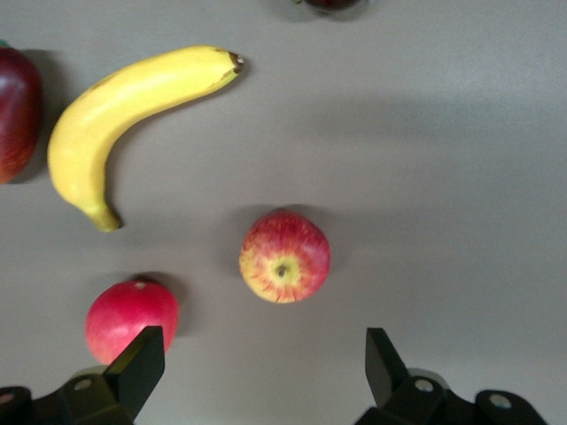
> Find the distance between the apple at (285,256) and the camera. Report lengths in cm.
26.2
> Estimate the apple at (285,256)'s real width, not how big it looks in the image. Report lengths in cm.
7.2
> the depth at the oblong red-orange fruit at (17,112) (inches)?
9.8
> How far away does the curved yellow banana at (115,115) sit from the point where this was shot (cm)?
25.4
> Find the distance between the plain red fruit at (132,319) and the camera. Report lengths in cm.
28.3
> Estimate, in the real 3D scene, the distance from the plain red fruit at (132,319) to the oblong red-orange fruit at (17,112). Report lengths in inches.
7.1
